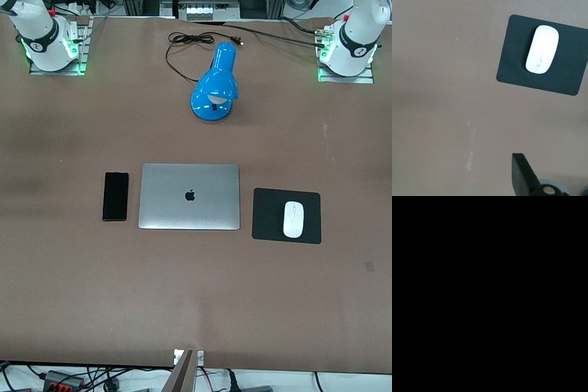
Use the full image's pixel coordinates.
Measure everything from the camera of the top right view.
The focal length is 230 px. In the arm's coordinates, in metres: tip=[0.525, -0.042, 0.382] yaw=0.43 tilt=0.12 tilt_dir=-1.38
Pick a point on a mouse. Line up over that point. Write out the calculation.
Mouse: pixel (542, 49)
Going straight down, the gripper lands at: (460, 65)
Gap right in the picture ≈ 0.188 m
Gap up in the picture ≈ 0.038 m
Picture right, in the arm's axes = (cos(yaw), sin(yaw)) = (cos(0.43), sin(0.43)) = (0.909, 0.417)
Picture up, in the arm's axes = (-sin(yaw), cos(yaw)) = (-0.417, 0.909)
Move = gap right × picture right + gap up × picture up = 0.188 × (0.909, 0.417) + 0.038 × (-0.417, 0.909) = (0.155, 0.113) m
Target = tip + move = (0.525, -0.042) + (0.155, 0.113) = (0.680, 0.071) m
Distance to move = √(0.155² + 0.113²) = 0.192 m
Lined up to begin with (within 0.02 m)? 0.192 ≥ 0.02, so no
